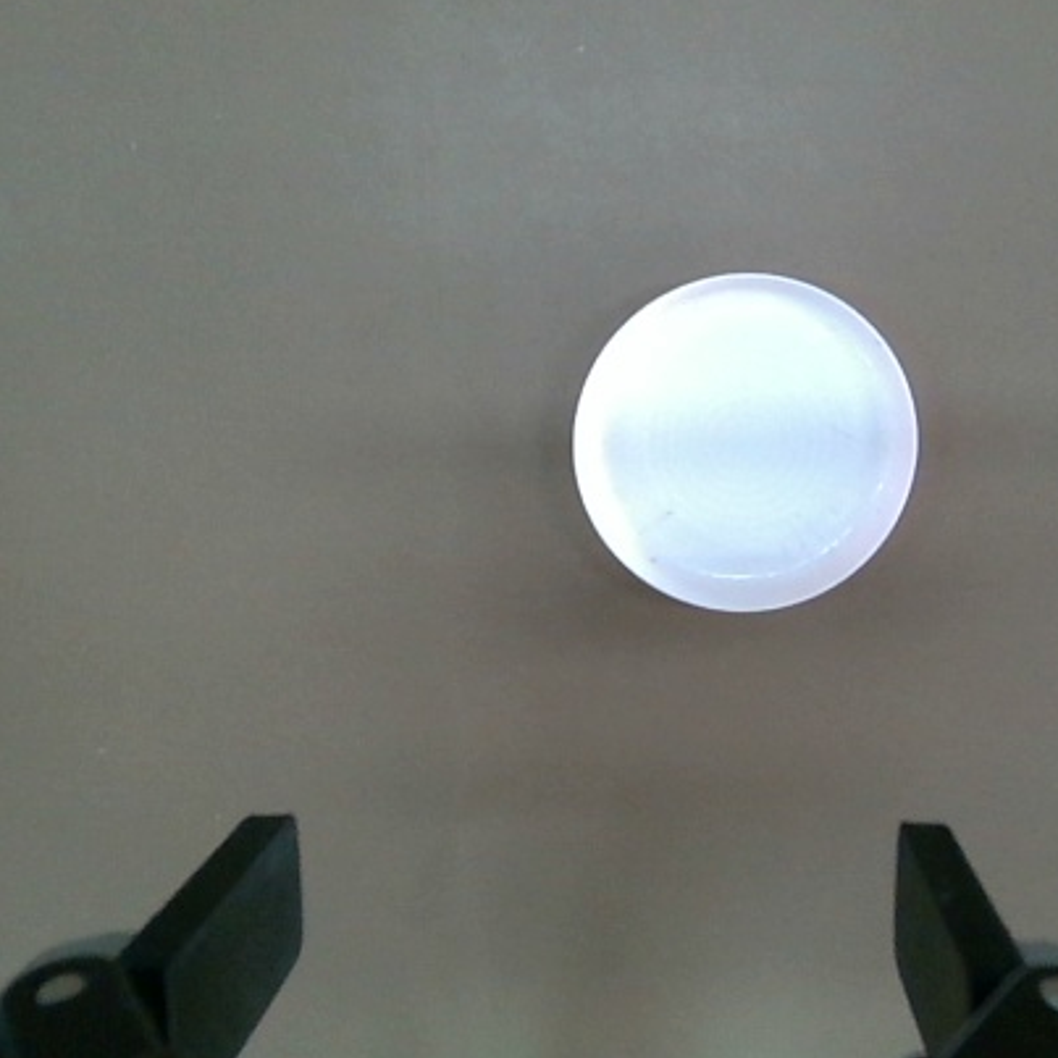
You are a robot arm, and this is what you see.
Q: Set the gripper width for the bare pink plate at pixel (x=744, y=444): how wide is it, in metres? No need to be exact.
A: 0.19 m.
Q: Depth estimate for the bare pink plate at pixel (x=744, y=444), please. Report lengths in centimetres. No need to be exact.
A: 56 cm.
